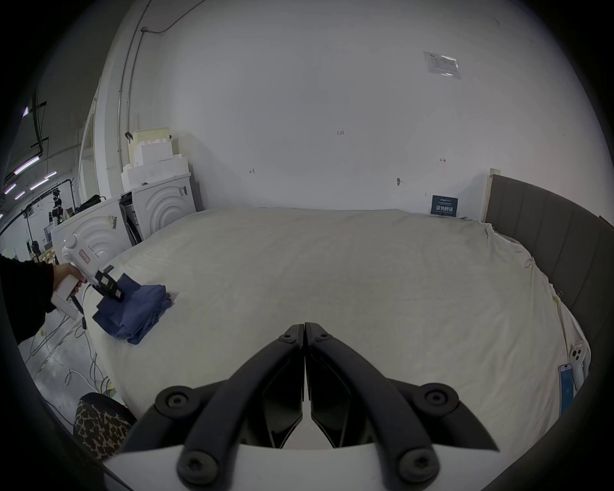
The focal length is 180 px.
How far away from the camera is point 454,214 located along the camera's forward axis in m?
0.89

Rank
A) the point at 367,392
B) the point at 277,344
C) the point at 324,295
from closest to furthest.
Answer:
the point at 367,392 < the point at 277,344 < the point at 324,295

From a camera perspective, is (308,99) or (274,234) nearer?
(274,234)

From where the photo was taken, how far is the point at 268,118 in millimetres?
1011

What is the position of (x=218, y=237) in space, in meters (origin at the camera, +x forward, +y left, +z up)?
(0.773, 0.406, 0.038)

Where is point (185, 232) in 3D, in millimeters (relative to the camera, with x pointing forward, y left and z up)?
(880, 685, 75)

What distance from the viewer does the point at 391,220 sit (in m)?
0.82

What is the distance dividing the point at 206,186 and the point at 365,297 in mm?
1600

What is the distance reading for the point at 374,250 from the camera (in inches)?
22.53

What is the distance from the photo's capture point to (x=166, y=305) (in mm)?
374

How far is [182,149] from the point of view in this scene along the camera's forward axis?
4.409ft

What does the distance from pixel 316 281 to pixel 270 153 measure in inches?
39.99

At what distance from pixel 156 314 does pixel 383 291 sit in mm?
573

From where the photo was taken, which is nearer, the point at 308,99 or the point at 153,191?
the point at 308,99

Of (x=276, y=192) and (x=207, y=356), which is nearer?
(x=207, y=356)

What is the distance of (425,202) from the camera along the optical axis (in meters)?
0.94

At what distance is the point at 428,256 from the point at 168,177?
5.679 ft

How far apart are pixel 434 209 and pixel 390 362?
1.03 meters

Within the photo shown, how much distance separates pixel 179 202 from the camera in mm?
1241

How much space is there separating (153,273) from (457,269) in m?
1.04

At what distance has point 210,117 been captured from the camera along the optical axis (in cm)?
111.8

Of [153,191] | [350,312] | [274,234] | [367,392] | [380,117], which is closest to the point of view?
[367,392]

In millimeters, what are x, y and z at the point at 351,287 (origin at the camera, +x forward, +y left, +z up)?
(427, -107, -102)
